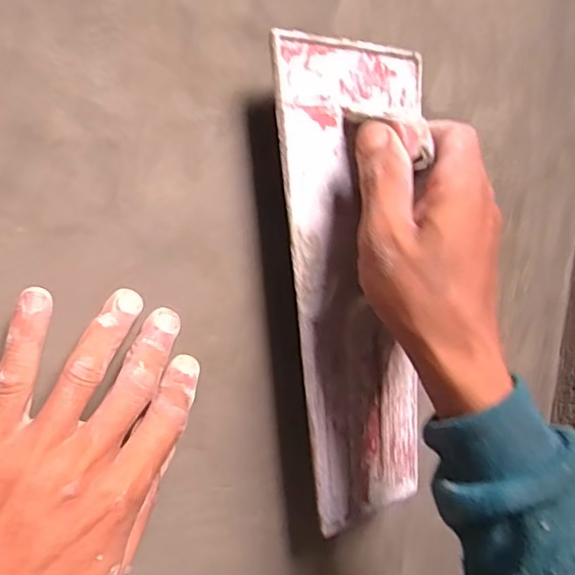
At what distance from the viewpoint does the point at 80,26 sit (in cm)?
26.6

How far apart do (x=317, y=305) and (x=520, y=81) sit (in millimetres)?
272

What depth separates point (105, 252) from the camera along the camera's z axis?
0.938 feet

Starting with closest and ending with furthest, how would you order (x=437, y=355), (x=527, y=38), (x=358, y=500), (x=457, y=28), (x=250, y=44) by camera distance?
1. (x=437, y=355)
2. (x=250, y=44)
3. (x=358, y=500)
4. (x=457, y=28)
5. (x=527, y=38)

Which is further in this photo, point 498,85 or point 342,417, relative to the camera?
point 498,85

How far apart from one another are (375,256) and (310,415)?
0.377 feet

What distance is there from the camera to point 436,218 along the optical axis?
25.7 cm

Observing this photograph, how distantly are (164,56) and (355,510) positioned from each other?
0.970 feet

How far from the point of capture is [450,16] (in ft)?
1.267

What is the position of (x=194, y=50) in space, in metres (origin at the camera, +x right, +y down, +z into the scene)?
(-0.051, -0.131, 0.298)

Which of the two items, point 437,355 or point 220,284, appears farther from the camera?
point 220,284

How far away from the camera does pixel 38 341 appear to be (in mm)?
250

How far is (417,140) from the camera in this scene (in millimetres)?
285

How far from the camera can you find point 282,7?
1.046 feet

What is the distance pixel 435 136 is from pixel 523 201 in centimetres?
19.9

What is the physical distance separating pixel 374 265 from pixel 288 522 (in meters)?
0.208

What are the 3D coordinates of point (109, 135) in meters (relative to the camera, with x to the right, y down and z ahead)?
(-0.093, -0.079, 0.280)

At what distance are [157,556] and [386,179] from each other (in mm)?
249

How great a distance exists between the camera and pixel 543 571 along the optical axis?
22.8cm

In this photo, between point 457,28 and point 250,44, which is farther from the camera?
point 457,28

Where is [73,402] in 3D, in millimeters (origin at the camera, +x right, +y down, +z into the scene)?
(-97, 52, 246)

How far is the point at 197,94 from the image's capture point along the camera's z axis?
0.302 m

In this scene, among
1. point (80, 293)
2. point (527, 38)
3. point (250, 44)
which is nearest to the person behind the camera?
point (80, 293)
